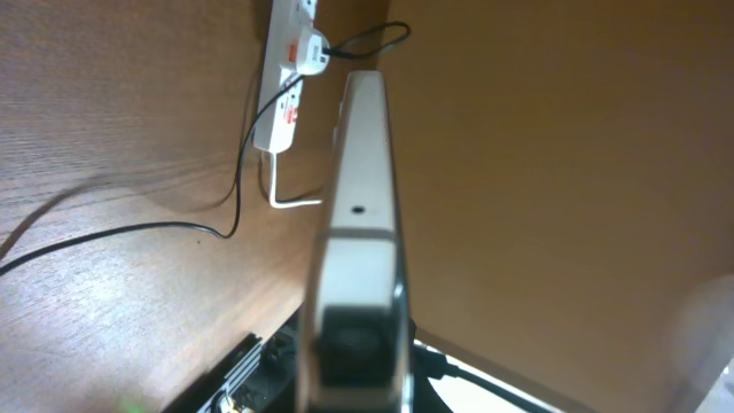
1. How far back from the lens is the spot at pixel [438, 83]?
774 millimeters
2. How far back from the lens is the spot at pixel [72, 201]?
269 millimeters
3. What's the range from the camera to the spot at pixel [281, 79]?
432 millimeters
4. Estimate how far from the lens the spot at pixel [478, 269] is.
809 millimeters
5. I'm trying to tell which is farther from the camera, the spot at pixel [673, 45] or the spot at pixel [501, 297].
the spot at pixel [501, 297]
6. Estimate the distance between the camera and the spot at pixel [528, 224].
755 millimeters
